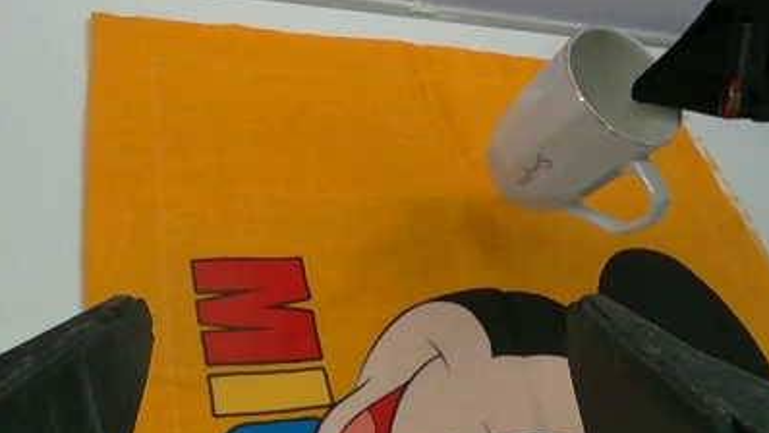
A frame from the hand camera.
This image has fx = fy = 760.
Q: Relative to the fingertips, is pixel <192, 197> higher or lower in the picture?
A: Pixel <192, 197> is higher in the picture.
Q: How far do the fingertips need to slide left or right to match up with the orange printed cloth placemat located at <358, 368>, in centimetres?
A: Maybe 1.2 cm left.
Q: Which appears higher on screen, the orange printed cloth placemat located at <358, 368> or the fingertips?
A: In the shot, the fingertips appear higher than the orange printed cloth placemat located at <358, 368>.
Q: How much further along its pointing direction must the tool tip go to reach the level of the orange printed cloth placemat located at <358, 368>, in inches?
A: 5.7 in from the fingertips.
